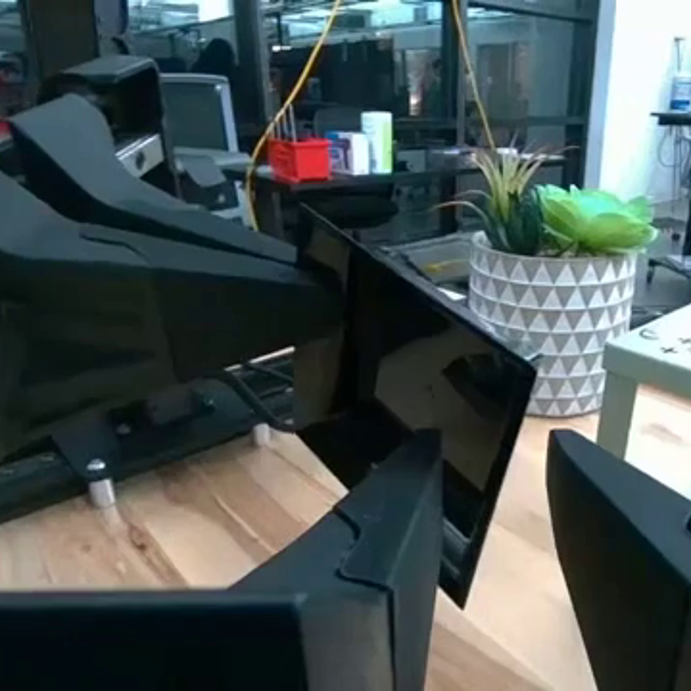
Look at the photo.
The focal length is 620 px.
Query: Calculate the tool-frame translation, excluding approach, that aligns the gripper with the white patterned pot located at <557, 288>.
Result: 7.2 centimetres to the right, 6.2 centimetres down.
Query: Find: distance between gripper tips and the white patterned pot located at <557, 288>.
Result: 34.6 centimetres.
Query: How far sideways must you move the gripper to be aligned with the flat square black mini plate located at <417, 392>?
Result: 1.5 centimetres to the left.
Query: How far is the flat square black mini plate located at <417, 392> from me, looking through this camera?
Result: 11.6 centimetres.
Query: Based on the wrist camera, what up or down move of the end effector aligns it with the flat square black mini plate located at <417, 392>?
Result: 0.7 centimetres up.
